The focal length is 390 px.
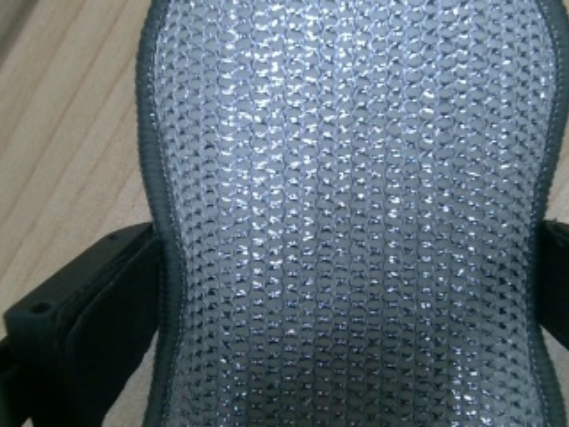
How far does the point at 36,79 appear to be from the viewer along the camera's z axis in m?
0.106

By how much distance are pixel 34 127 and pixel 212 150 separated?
0.201 feet

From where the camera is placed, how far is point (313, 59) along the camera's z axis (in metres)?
0.074

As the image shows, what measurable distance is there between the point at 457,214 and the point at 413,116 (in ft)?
0.070

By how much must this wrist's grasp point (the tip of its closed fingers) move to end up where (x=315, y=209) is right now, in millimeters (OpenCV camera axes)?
(-9, -8, -37)

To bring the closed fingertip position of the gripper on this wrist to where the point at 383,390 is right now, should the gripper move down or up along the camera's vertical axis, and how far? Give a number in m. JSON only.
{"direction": "down", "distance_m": 0.028}

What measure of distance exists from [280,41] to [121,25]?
0.054 m

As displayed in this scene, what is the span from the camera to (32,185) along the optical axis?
0.107m

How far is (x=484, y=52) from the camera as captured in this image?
7.2 centimetres

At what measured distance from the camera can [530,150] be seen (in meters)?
0.075

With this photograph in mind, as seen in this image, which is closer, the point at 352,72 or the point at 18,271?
the point at 352,72

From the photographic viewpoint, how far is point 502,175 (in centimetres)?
7.4

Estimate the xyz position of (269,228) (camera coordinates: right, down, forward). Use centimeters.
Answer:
(-0.3, 0.3, 7.6)

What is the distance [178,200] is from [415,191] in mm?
47

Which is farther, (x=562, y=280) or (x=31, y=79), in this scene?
(x=31, y=79)

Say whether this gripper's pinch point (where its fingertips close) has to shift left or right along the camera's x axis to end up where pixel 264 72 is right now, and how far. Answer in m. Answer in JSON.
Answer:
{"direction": "left", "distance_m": 0.019}

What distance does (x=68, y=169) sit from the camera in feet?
0.347

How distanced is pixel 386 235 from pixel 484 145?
0.086ft

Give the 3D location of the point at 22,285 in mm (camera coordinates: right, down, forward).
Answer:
(-71, 20, 108)

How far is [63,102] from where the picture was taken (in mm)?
105

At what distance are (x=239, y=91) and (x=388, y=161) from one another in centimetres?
3.2

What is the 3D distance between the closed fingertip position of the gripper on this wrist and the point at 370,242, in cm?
3.7

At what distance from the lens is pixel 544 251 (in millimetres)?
77

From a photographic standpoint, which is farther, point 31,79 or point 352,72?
point 31,79

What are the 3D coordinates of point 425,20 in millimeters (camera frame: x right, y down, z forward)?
(27, -37, 72)
